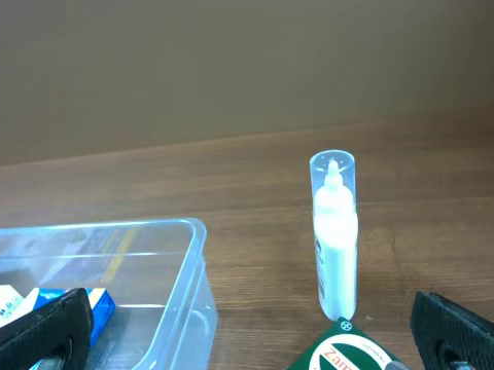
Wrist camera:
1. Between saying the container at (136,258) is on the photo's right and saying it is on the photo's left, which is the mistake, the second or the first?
the first
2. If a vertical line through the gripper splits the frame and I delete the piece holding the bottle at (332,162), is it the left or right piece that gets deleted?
right
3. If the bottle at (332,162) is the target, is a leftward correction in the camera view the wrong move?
yes
